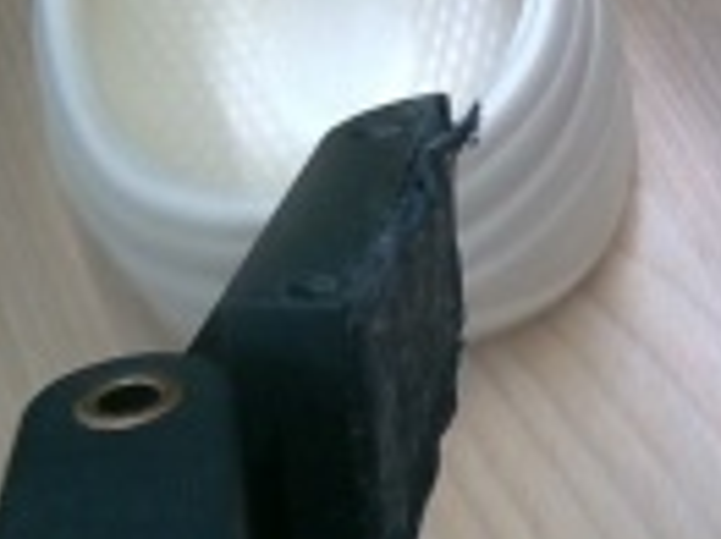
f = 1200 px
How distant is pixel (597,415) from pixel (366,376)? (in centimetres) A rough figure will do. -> 11 centimetres.
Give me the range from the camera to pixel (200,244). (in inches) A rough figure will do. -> 6 inches.
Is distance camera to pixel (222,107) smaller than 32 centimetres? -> Yes.
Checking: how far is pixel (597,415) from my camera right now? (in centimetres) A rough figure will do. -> 18 centimetres.
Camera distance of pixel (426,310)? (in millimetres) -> 88 millimetres.
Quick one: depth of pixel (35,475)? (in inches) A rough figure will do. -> 3 inches.
